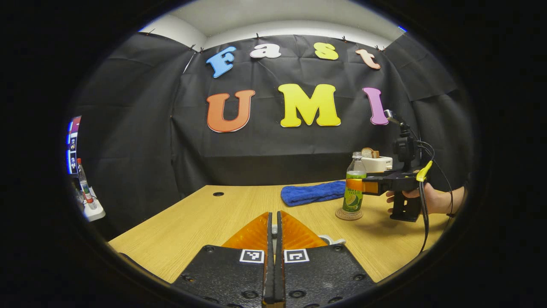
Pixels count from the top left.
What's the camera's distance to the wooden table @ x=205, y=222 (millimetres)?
Maybe 320 millimetres.
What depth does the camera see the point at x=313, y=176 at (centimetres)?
It's 70.9 centimetres away.
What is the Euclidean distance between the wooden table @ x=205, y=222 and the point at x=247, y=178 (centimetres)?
Close to 41.4 centimetres.
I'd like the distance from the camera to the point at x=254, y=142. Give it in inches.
27.8 inches from the camera.
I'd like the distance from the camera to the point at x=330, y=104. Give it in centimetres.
Its depth is about 67.7 centimetres.
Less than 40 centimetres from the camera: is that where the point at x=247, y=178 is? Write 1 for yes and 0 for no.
0
